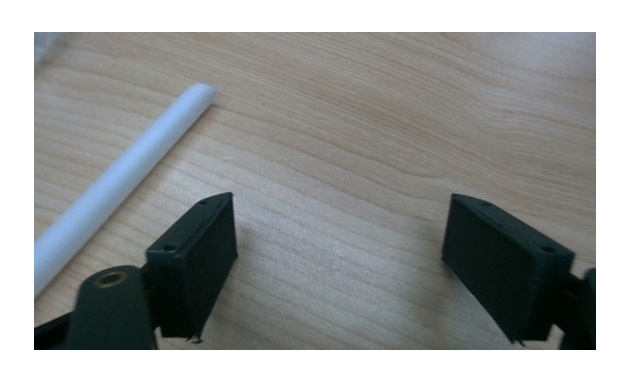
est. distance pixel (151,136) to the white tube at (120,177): 20 mm
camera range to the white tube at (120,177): 110 mm
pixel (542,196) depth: 114 mm
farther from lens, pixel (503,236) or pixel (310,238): Pixel (310,238)
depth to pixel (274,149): 123 mm
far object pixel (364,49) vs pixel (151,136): Pixel (364,49)
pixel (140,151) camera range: 114 mm
